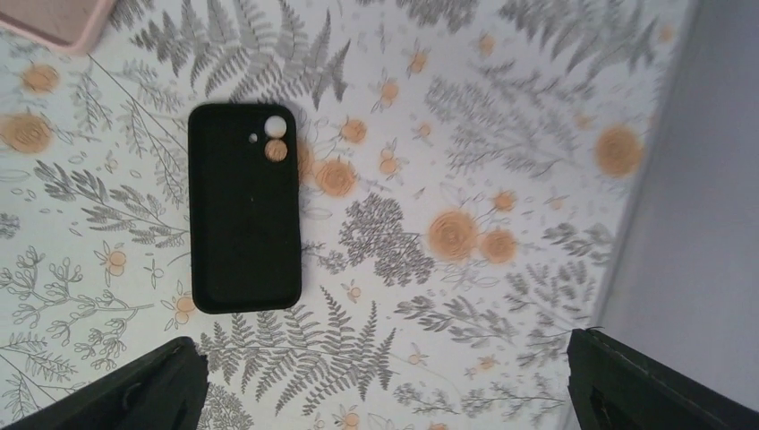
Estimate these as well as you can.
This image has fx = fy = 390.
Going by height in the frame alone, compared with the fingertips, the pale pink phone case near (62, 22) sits higher.
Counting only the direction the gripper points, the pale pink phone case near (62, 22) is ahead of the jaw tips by 218 mm.
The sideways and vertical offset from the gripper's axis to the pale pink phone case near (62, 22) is 228 mm to the left and 81 mm up.
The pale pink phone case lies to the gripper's left.
